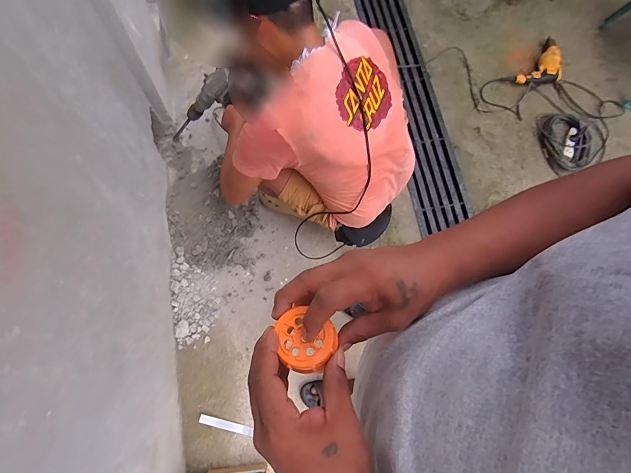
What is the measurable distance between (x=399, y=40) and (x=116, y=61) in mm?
1314

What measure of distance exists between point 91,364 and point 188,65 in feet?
4.618

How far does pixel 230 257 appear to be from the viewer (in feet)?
4.277

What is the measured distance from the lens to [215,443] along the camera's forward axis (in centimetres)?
111.0

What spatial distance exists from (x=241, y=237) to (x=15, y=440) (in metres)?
0.955

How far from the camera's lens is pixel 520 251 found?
0.318 m

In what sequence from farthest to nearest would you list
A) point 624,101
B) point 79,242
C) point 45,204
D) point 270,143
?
point 624,101, point 270,143, point 79,242, point 45,204

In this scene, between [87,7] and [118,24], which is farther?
[118,24]

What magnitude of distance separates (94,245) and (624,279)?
0.862 metres

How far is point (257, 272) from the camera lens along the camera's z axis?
4.306ft

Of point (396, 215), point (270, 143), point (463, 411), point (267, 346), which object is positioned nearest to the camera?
point (463, 411)

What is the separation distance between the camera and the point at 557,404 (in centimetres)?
19.8

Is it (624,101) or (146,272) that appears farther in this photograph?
(624,101)

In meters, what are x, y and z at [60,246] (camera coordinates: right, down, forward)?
(-0.491, 0.020, 0.609)

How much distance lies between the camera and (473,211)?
1504 mm

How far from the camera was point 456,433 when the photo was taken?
9.30 inches

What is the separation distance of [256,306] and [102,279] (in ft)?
2.031

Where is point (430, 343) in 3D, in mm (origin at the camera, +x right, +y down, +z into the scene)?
(92, 88, 280)

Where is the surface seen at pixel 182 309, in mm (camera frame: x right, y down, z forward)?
(-490, 269, 1188)

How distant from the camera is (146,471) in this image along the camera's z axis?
0.801 metres

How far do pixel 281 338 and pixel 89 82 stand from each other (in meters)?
0.908

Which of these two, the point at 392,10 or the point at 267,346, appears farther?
the point at 392,10

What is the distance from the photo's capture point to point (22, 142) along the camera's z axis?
0.546 meters
